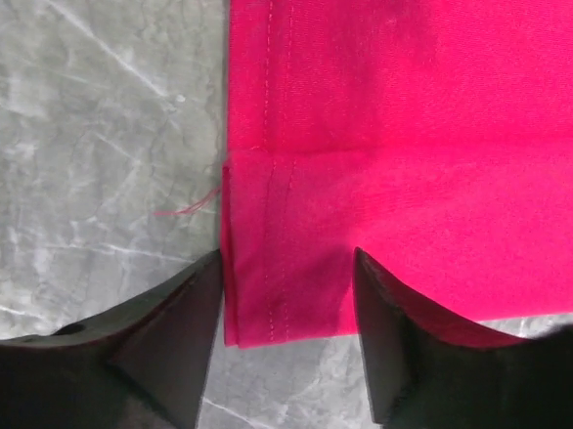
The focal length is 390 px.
Tell me which of the spot at (x=263, y=273) and the spot at (x=207, y=416) is more distant from the lens. Answer in JSON.
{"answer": "spot at (x=207, y=416)"}
does the spot at (x=510, y=280) exceed 300 millimeters in distance from the camera
Answer in JSON.
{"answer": false}
The spot at (x=520, y=214) or the spot at (x=458, y=31): which one is nearer the camera? Answer in JSON.
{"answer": "spot at (x=458, y=31)"}
How far would I have to move to get from the spot at (x=520, y=214) to the spot at (x=458, y=31) in a straight line? I need it in mm. Answer in JSON.
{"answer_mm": 80}
